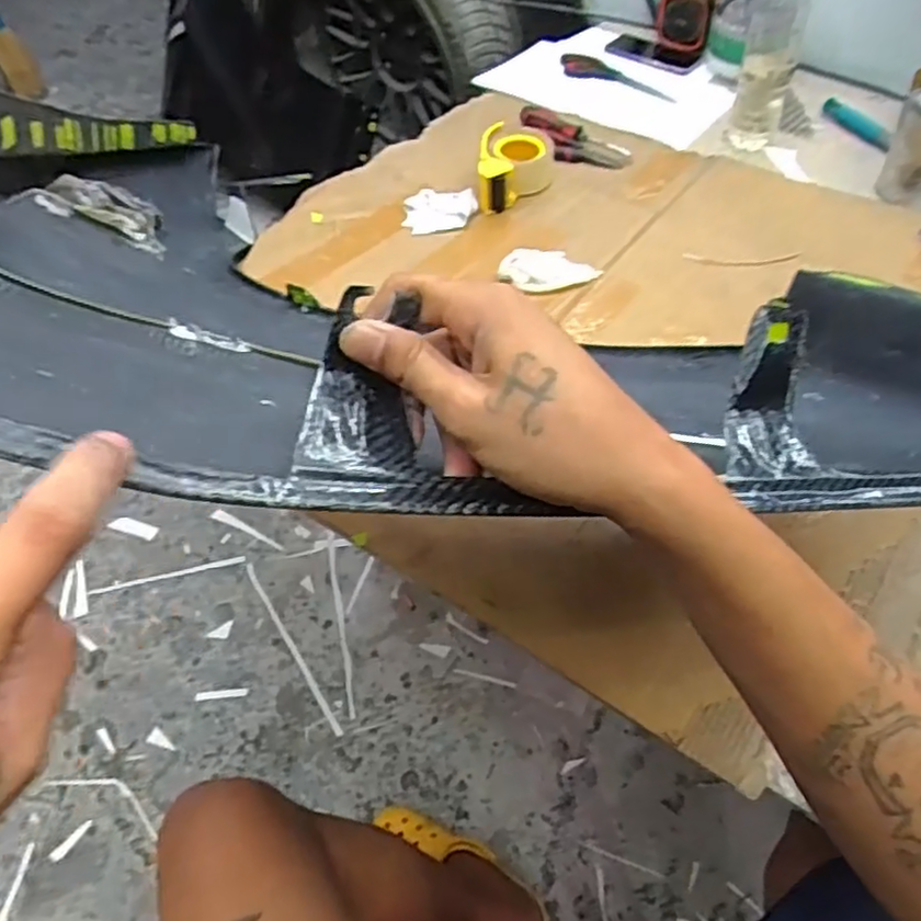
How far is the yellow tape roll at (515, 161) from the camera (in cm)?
103.8
